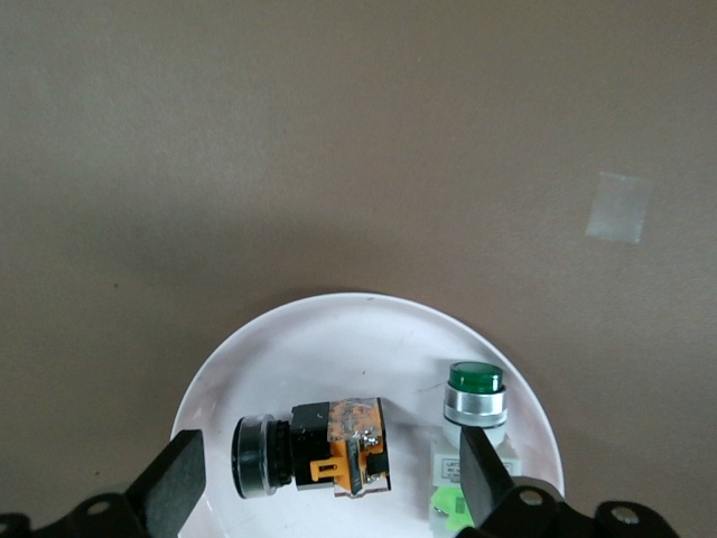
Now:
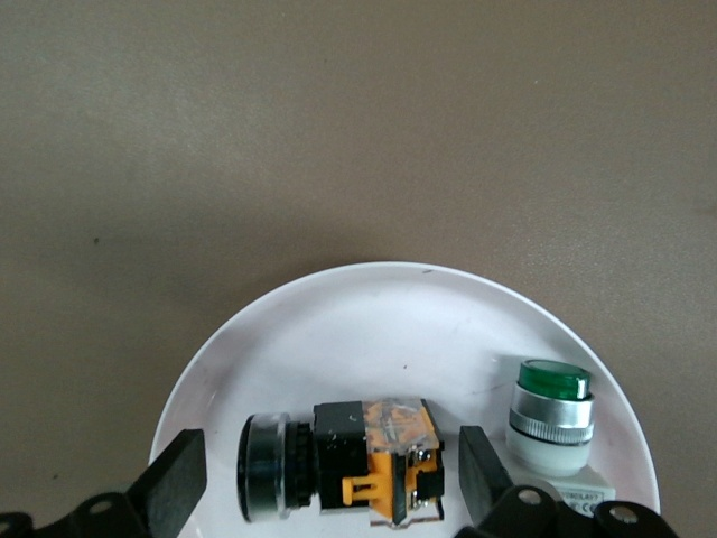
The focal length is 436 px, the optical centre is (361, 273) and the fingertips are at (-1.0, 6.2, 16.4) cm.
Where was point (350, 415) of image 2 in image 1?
[318, 413]
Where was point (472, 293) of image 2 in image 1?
[411, 313]
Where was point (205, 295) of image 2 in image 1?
[210, 315]
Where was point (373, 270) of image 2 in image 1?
[331, 300]
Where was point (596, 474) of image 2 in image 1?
[509, 449]
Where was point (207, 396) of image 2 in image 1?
[210, 403]
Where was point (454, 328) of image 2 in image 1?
[400, 341]
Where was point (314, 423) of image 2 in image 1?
[292, 420]
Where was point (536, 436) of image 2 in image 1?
[462, 423]
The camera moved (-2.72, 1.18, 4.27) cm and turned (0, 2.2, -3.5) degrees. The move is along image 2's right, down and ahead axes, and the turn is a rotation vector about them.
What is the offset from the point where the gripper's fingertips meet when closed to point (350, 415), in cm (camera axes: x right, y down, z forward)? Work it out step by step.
Match in image 1: (318, 413)
Lens distortion: small
Without the rotation = (318, 413) rotated by (0, -2.2, 3.5) degrees = (293, 410)
Shift in x = 293 - 350 = -57 px
Pixels from centre = 293 - 361 = -68 px
Depth = (focal length · move right - pixels from centre · move ahead) / shift = (436 · (-2.72) - (-68) · 4.27) / (-57) = (-1185.92 - (-290.36)) / (-57) = -895.56 / (-57) = 15.7 cm
Right of the camera = (x - centre x) · depth / focal length = (350 - 361) · 15.7 / 436 = -0.4 cm
Down from the camera = (y - centre y) · depth / focal length = (415 - 273) · 15.7 / 436 = 5.1 cm
Offset = (right, down, depth) - fingertips = (-0.4, 5.1, 15.7) - (-1.0, 6.2, 16.4) = (0.6, -1.1, -0.7) cm
If I closed now, would that point be between the fingertips? maybe
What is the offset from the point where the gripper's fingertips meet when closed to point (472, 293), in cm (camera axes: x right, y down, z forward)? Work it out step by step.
Match in image 1: (411, 313)
Lens distortion: small
Without the rotation = (411, 313) rotated by (0, -2.2, 3.5) degrees = (392, 315)
Shift in x = 392 - 472 = -80 px
Pixels from centre = 392 - 361 = 31 px
Depth = (focal length · move right - pixels from centre · move ahead) / shift = (436 · (-2.72) - 31 · 4.27) / (-80) = (-1185.92 - 132.37) / (-80) = -1318.29 / (-80) = 16.5 cm
Right of the camera = (x - centre x) · depth / focal length = (472 - 361) · 16.5 / 436 = 4.2 cm
Down from the camera = (y - centre y) · depth / focal length = (293 - 273) · 16.5 / 436 = 0.8 cm
Offset = (right, down, depth) - fingertips = (4.2, 0.8, 16.5) - (-1.0, 6.2, 16.4) = (5.2, -5.4, 0.1) cm
If I closed now, would that point be between the fingertips? no
